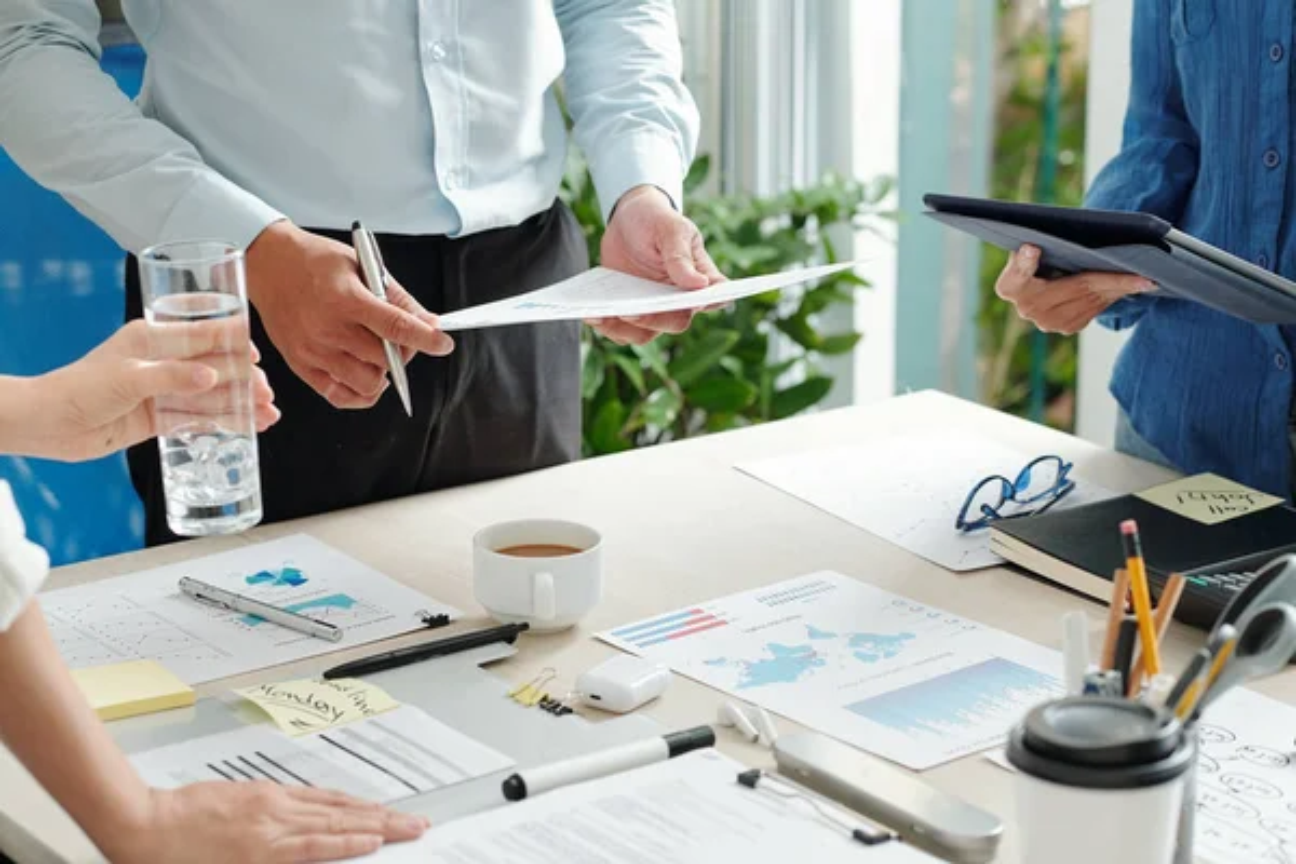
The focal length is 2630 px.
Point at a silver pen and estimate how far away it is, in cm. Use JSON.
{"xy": [381, 292], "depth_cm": 180.2}
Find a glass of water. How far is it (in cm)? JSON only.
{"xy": [219, 411], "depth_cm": 161.3}
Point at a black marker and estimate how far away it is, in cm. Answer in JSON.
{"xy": [608, 763], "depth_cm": 151.0}
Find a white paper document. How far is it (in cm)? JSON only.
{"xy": [858, 664], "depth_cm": 166.2}
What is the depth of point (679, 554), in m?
1.863
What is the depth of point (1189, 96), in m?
2.029
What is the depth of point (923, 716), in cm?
158.7
